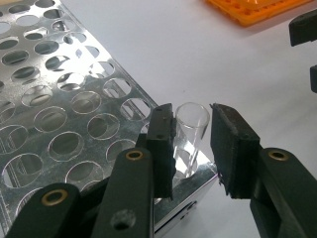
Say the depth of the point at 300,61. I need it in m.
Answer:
0.294 m
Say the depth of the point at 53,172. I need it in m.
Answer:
0.114 m
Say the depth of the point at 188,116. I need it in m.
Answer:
0.085 m
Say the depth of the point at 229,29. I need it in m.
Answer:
0.335 m
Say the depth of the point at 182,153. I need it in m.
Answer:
0.103 m
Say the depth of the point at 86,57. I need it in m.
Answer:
0.169 m
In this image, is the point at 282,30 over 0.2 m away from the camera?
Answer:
yes
